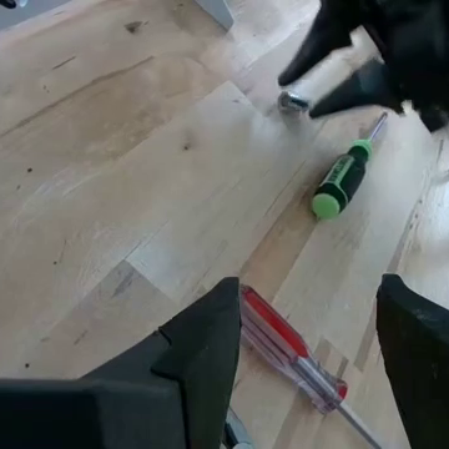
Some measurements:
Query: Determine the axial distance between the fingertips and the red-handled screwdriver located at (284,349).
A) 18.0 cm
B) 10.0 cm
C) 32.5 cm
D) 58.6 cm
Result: B
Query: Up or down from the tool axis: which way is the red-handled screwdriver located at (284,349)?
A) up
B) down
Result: B
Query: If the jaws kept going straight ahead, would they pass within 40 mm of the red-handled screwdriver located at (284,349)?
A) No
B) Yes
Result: A
